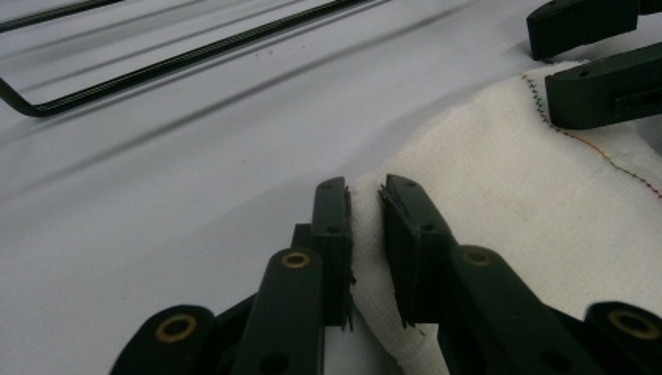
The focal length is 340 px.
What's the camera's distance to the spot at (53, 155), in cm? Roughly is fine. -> 11 cm
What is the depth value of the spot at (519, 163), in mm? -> 103 mm
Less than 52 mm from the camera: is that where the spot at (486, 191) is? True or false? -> false
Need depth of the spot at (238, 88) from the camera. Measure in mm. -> 133 mm
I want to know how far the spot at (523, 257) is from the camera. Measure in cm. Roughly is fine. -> 9 cm
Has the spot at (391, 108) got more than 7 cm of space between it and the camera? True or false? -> true
